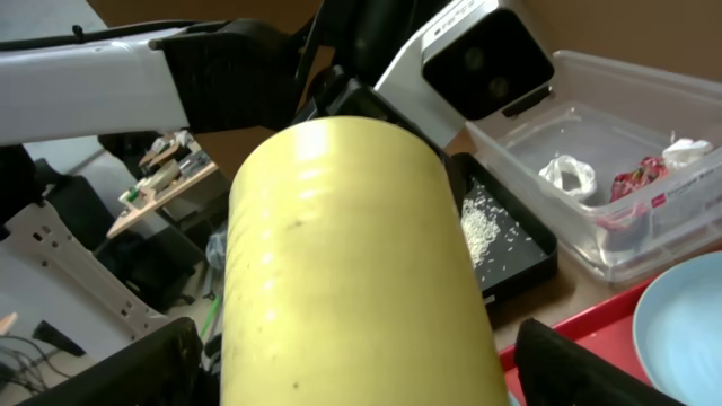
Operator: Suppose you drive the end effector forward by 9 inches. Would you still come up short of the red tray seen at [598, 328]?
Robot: nope
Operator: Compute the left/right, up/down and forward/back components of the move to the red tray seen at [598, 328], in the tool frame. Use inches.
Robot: right by 9 inches, then down by 7 inches, then forward by 7 inches
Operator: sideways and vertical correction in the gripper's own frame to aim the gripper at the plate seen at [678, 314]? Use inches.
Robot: right by 11 inches, then down by 6 inches
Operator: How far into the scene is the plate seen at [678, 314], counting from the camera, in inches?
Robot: ~12 inches
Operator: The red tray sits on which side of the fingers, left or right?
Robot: right
